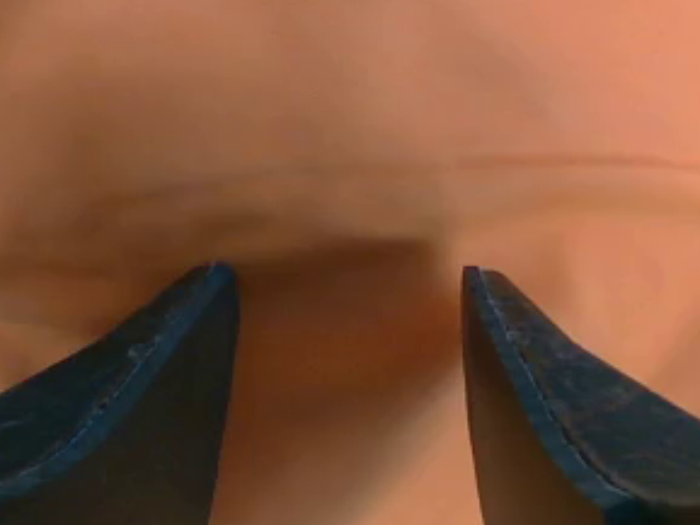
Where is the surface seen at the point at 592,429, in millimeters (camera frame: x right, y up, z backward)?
(21, -15, -85)

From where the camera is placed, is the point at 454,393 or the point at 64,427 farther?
the point at 454,393

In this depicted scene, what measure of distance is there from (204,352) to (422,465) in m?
0.061

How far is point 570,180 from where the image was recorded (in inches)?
6.32

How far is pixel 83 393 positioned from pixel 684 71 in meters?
0.111

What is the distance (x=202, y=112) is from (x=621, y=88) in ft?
0.226

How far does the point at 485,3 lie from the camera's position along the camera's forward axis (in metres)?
0.145

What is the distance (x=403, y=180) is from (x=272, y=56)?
0.030m

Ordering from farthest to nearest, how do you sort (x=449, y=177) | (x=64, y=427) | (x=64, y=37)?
(x=449, y=177) > (x=64, y=37) > (x=64, y=427)

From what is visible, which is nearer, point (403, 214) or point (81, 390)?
point (81, 390)

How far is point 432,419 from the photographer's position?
0.172m

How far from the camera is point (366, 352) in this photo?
16.6 cm

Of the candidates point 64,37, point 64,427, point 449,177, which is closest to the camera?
point 64,427

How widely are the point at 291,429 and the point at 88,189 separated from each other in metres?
0.055

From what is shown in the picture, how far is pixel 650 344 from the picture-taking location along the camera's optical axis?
17.6 centimetres

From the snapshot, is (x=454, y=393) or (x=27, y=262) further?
(x=454, y=393)

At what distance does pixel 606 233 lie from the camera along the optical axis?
16.6 centimetres

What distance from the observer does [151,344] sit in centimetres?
11.2

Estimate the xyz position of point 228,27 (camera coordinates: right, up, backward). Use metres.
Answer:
(-0.018, 0.035, -0.139)

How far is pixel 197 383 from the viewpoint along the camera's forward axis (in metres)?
0.127

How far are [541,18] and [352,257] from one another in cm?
5.0

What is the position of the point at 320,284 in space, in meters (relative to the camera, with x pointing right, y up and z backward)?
(-0.005, -0.003, -0.160)

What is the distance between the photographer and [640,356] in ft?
0.579
